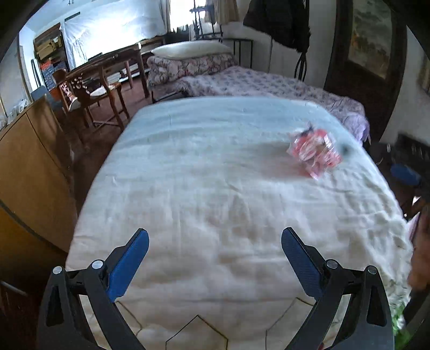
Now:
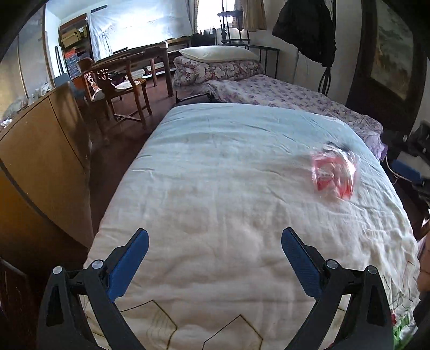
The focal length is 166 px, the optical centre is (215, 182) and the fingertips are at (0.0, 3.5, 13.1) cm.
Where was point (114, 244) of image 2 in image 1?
[85, 249]
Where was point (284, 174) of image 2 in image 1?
[245, 164]
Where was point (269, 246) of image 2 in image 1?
[226, 242]
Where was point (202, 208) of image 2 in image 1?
[158, 208]
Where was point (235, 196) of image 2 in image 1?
[191, 192]
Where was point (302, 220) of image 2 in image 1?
[263, 212]
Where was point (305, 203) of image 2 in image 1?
[266, 193]
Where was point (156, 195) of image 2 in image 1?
[118, 200]
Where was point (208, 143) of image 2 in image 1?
[169, 141]
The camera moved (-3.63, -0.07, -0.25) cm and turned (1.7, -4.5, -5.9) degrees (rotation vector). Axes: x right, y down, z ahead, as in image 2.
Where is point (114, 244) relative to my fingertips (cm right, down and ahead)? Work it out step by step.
Same point in image 1: (85, 249)
Lens distortion: too large to triangulate
Depth by eye ≈ 14.6 cm
Right of the camera ≈ -11.0 cm
Down from the camera ≈ 6.7 cm
Offset = (right, down, depth) - fingertips = (-11.0, 6.7, 14.6) - (0.0, 3.5, 13.1) = (-11.0, 3.2, 1.5) cm
Would closing now pinch that exact spot? no
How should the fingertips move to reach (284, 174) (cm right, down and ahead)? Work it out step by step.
Same point in image 1: (245, 164)
Lens distortion: too large to triangulate
Depth by eye ≈ 20.6 cm
Right of the camera ≈ 9.1 cm
Down from the camera ≈ -1.1 cm
Offset = (right, down, depth) - fingertips = (9.1, -1.1, 20.6) - (0.0, 3.5, 13.1) = (9.1, -4.6, 7.5) cm
Would closing now pinch that exact spot? no
